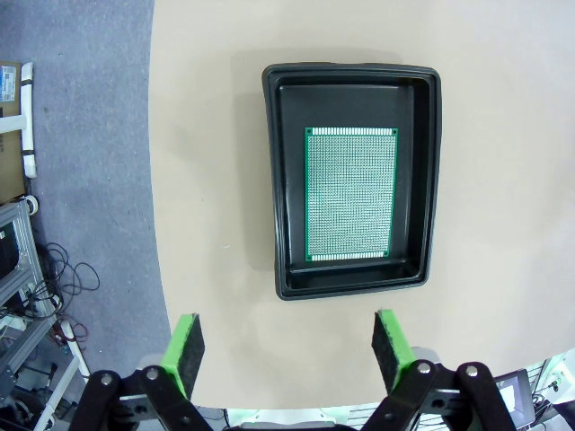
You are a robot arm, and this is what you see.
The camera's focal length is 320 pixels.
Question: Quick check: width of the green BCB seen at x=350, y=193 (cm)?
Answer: roughly 8.0 cm

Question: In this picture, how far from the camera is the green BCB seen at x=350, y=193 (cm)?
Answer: roughly 27.4 cm

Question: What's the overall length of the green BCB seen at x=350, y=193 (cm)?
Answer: roughly 11.8 cm

